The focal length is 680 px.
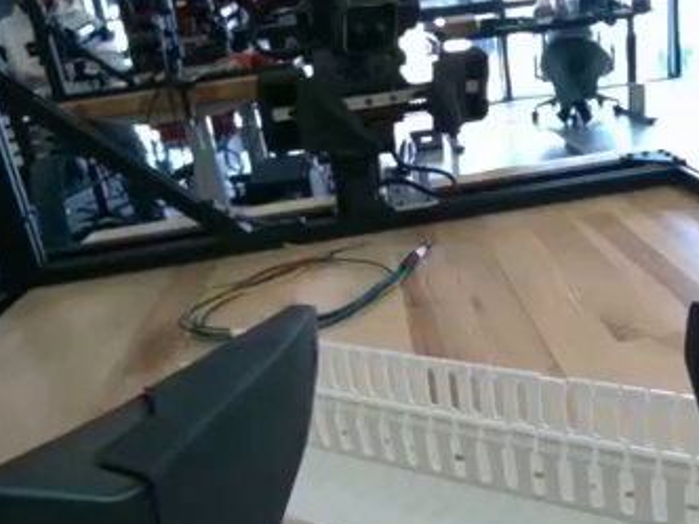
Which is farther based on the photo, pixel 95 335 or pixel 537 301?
pixel 95 335

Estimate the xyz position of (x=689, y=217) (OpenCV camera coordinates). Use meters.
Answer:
(0.379, -0.048, 0.713)

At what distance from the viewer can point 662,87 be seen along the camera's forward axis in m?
4.043

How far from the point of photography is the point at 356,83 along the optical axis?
0.580 meters

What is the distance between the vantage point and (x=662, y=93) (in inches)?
159.80

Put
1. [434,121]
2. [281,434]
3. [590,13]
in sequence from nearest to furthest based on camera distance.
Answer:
[281,434]
[434,121]
[590,13]

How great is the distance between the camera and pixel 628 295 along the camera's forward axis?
56.6 cm

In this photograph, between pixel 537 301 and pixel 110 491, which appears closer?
pixel 110 491

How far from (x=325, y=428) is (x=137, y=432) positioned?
380 millimetres

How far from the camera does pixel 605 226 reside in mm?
741

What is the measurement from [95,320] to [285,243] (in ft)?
0.710

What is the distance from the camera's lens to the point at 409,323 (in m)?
0.608

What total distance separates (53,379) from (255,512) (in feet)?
1.970

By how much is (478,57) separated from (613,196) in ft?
1.237

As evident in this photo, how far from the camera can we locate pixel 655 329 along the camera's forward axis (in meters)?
0.501

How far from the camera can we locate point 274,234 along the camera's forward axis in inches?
32.92

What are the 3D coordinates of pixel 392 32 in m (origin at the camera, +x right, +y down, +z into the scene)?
(0.036, -0.189, 0.557)

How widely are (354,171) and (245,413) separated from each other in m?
0.717

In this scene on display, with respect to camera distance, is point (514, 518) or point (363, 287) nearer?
point (514, 518)

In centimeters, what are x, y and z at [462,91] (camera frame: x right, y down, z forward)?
(9.1, -13.8, 54.0)

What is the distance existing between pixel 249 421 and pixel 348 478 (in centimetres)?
35.9

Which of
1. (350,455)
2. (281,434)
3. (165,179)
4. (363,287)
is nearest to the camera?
(281,434)

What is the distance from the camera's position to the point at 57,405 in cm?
58.7
